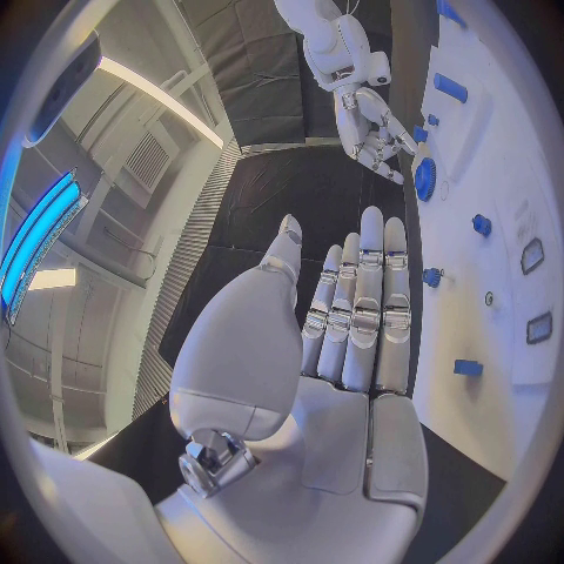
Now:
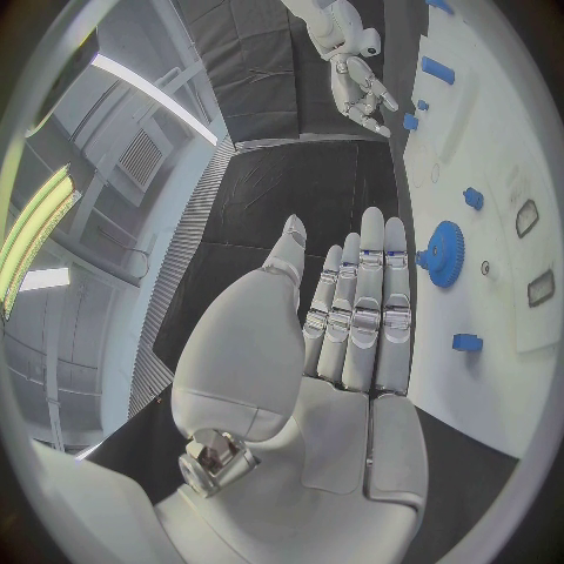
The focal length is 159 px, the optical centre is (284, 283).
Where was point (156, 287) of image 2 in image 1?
[163, 288]
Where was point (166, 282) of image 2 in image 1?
[172, 284]
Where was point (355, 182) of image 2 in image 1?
[361, 188]
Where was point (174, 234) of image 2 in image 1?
[180, 236]
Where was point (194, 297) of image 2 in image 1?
[200, 301]
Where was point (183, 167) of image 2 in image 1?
[190, 169]
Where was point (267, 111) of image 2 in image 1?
[273, 115]
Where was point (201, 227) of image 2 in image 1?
[207, 230]
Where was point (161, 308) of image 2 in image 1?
[167, 310]
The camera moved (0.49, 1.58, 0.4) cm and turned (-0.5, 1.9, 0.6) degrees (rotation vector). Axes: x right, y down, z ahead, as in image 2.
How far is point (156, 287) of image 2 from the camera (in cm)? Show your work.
Match in image 1: (163, 288)
Lens distortion: too large to triangulate
Depth by eye ≈ 122.9 cm
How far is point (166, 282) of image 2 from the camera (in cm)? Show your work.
Match in image 1: (172, 284)
Lens distortion: too large to triangulate
Depth by eye ≈ 119.4 cm
